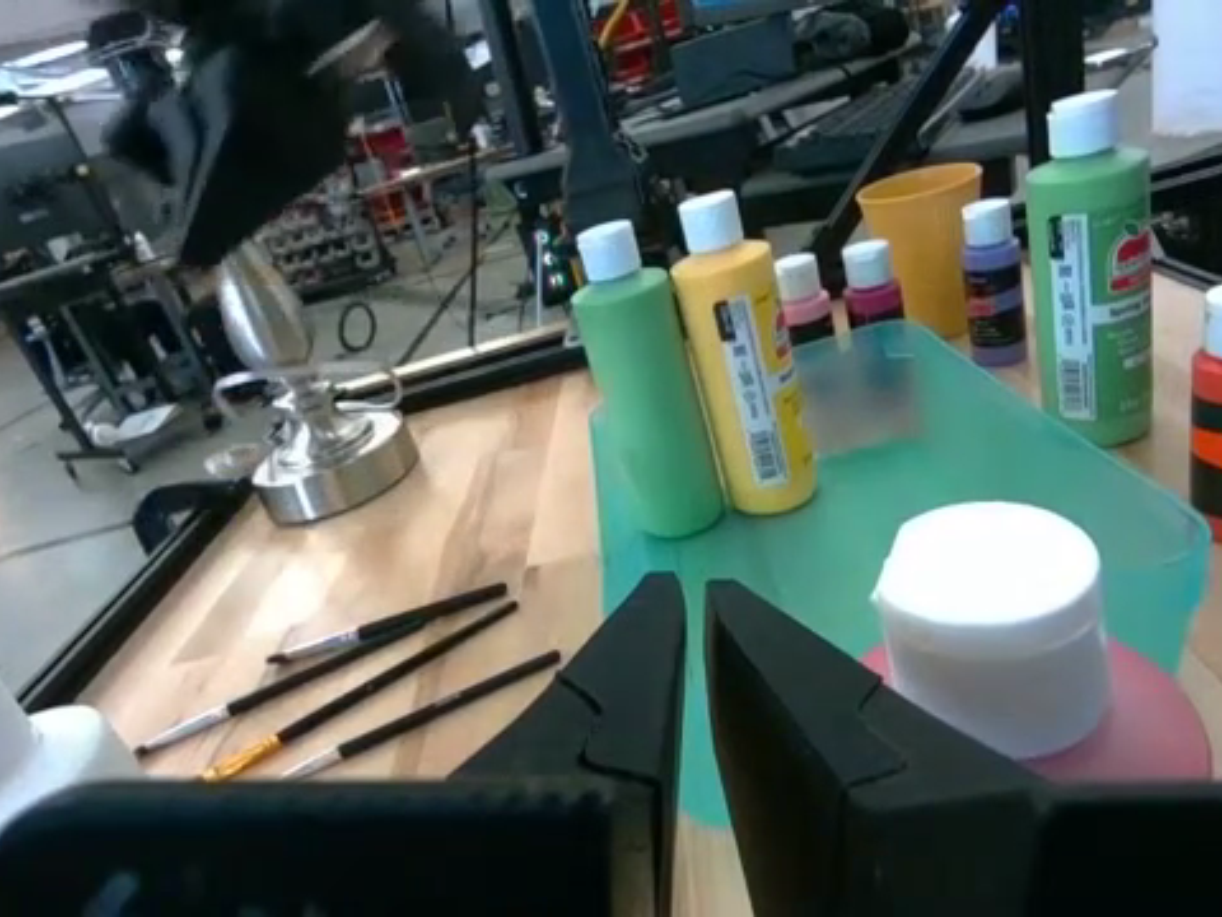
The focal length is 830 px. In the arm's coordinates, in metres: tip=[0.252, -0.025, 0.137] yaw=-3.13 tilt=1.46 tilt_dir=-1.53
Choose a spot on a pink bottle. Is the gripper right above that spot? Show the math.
Pink bottle: at (1014, 635)
Where the gripper would land: below the picture
Offset right in the picture ≈ 0.038 m
Offset up in the picture ≈ -0.009 m, after correcting for the viewing angle (in raw pixels, the point is above the landing spot)
Picture right, in the arm's axes = (cos(yaw), sin(yaw)) = (cos(-3.13), sin(-3.13)) = (-1.000, -0.012)
Picture up, in the arm's axes = (-sin(yaw), cos(yaw)) = (0.012, -1.000)
Move = offset right * picture right + offset up * picture up = 0.038 * (-1.000, -0.012) + (-0.009) * (0.012, -1.000) = (-0.038, 0.009) m
Target = tip + move = (0.252, -0.025) + (-0.038, 0.009) = (0.214, -0.016) m
Length of the move = sqrt((-0.038)^2 + 0.009^2) = 0.039 m
Lined up (within 0.02 m)? 0.039 >= 0.02, so no
